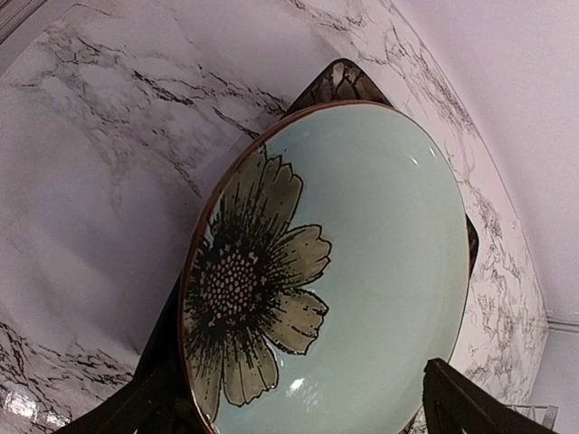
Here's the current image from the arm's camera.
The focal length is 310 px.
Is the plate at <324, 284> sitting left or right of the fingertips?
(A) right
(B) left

(A)

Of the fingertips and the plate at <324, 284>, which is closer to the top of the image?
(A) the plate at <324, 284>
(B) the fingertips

(A)

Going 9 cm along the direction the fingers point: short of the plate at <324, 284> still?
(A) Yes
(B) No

(B)

